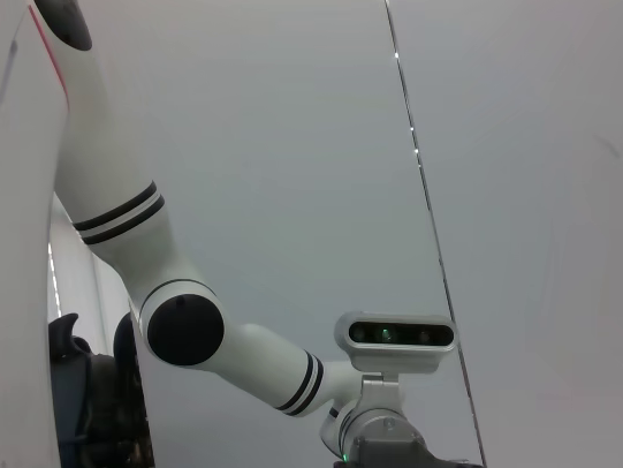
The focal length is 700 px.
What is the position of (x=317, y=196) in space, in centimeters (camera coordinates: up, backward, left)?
(4.6, -85.1, -0.7)

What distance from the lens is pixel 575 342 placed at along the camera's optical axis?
2.743 feet

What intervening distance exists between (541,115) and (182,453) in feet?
1.957

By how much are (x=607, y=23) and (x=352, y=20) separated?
311 mm

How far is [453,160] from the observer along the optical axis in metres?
0.854

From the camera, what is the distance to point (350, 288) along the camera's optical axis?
844 millimetres

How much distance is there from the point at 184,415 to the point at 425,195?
1.294ft

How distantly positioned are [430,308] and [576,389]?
197 mm

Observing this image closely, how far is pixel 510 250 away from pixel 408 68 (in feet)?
0.841

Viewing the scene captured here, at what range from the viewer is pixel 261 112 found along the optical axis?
2.813 ft

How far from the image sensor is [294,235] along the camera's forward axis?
33.44 inches

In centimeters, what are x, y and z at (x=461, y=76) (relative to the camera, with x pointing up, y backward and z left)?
(19.4, -85.8, -18.5)

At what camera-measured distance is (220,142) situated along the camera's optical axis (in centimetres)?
85.8

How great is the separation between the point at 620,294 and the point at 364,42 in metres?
0.433

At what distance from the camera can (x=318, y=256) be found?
84.7 cm

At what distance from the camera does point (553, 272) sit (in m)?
0.841

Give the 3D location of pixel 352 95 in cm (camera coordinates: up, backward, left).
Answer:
(17.1, -85.5, -5.1)

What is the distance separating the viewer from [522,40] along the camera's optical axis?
2.812 feet
